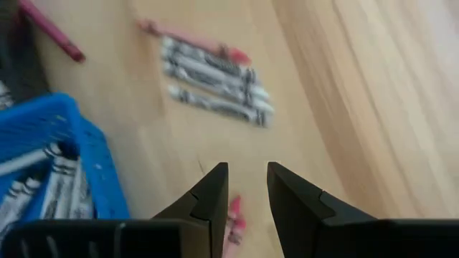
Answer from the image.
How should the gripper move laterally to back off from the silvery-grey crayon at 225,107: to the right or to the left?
Right
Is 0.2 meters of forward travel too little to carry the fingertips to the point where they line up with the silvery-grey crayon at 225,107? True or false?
False
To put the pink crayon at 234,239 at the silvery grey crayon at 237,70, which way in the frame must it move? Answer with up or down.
Up
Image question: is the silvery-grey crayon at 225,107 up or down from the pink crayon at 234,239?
Up
